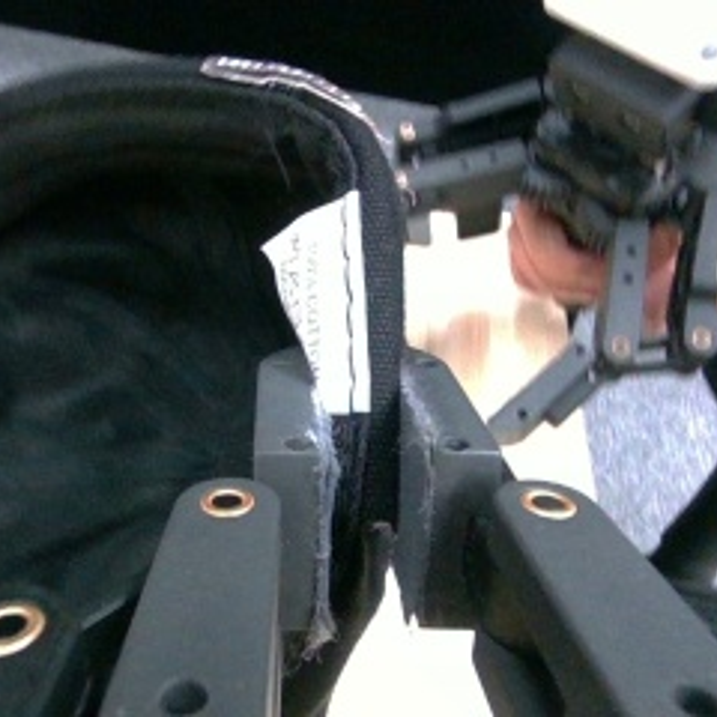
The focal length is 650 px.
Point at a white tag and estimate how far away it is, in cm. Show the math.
Position in the image: (336, 306)
Edges: (286, 308), (367, 301)
Size in pixels = √((367 − 286)² + (308 − 301)²) = 81 px
Physical size ≈ 1.2 cm
Depth = focal length × physical size ÷ size in pixels = 650 × 1.2 ÷ 81 = 9.6 cm
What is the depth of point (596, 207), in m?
0.216
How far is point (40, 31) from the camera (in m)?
1.368
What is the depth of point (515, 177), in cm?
22.9
